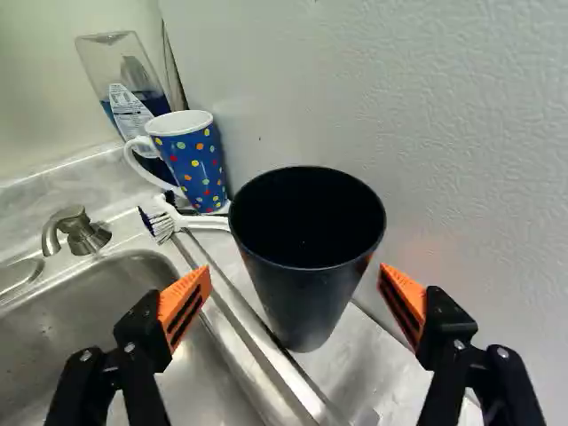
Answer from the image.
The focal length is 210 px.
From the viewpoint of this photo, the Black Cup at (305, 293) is 109 mm away.
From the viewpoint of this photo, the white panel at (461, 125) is 105 mm away.
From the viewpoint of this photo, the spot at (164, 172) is 352 mm away.
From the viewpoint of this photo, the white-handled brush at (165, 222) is 304 mm away.
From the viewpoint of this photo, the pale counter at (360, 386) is 195 mm away.
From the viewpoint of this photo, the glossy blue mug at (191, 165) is 297 mm away.
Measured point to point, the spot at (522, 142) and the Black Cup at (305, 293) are 121 mm apart.
